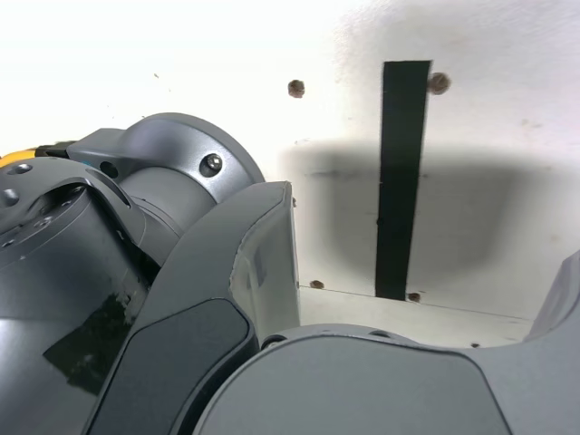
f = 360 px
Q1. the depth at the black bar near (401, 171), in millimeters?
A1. 182 millimeters

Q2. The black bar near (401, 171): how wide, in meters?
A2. 0.020 meters

